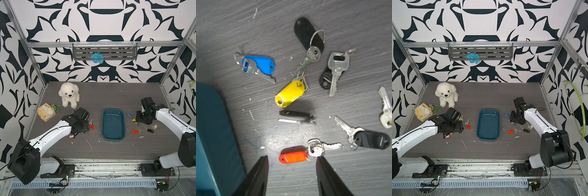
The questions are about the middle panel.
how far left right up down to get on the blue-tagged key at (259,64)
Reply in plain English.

Lining the jaws up with the blue-tagged key at (259,64) requires a translation of 0.053 meters to the left and 0.058 meters up.

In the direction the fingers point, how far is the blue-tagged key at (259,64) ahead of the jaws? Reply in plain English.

In the gripper's forward direction, the gap from the tips to the blue-tagged key at (259,64) measures 0.099 meters.

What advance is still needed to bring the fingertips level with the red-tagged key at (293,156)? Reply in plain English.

Along where the gripper points, the separation between its tips and the red-tagged key at (293,156) is 0.057 meters.

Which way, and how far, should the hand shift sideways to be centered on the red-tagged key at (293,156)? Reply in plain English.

The TCP must translate sideways to align with the red-tagged key at (293,156), by 0.004 meters to the left.

